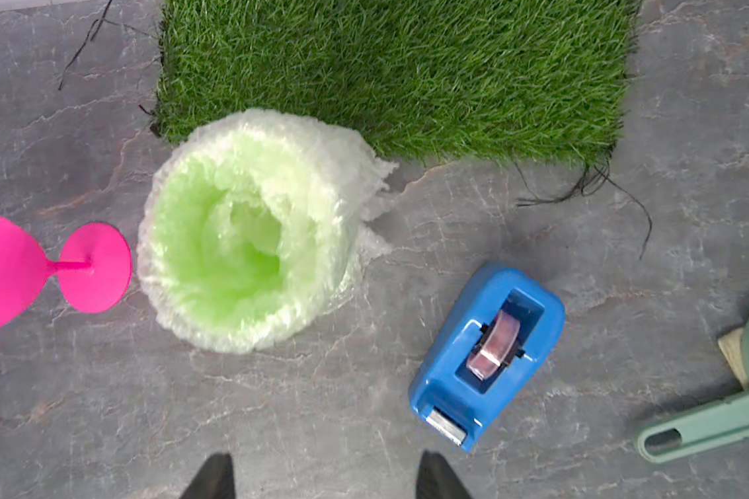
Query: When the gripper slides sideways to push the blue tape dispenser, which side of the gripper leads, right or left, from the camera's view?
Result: right
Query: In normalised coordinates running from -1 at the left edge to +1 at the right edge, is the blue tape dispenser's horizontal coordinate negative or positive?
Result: positive
